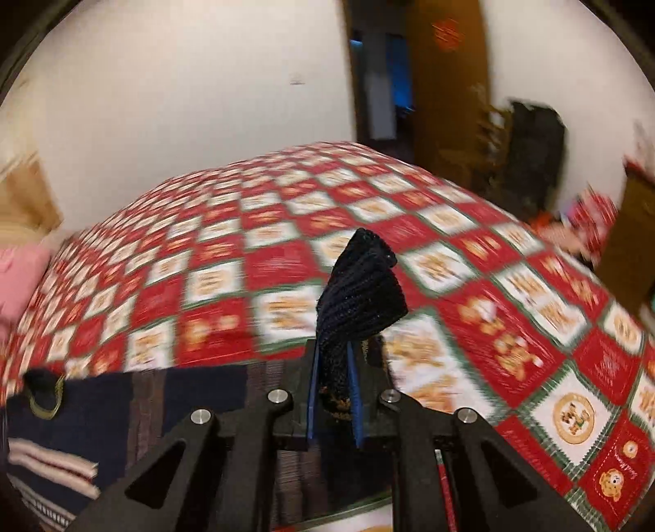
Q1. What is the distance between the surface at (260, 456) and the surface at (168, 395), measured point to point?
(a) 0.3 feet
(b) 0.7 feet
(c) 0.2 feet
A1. b

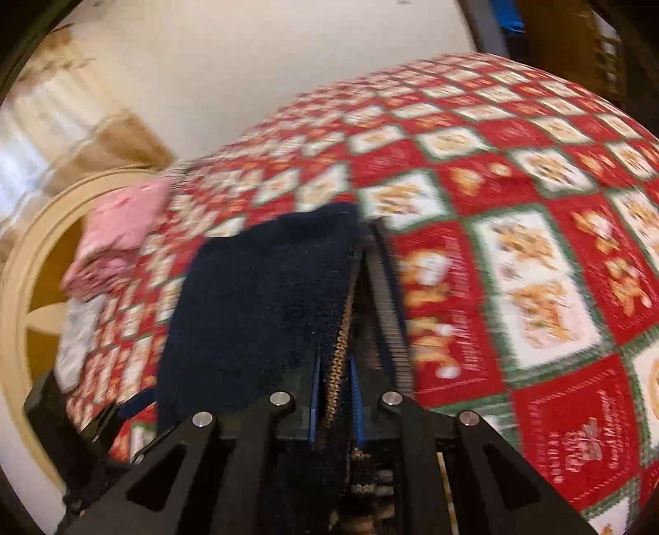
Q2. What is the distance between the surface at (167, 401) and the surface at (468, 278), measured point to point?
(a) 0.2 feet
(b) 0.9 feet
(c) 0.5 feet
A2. b

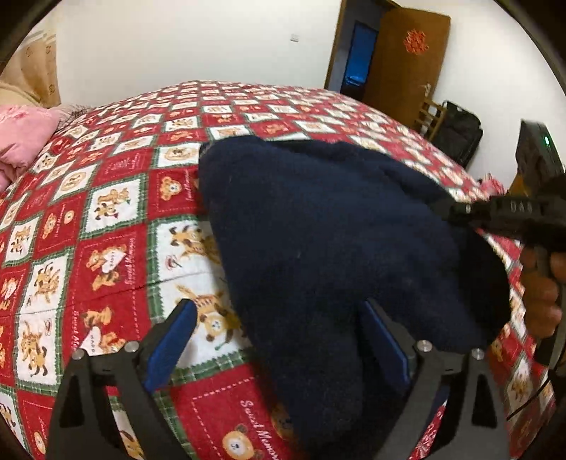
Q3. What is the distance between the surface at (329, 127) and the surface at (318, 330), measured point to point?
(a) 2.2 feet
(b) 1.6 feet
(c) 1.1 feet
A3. b

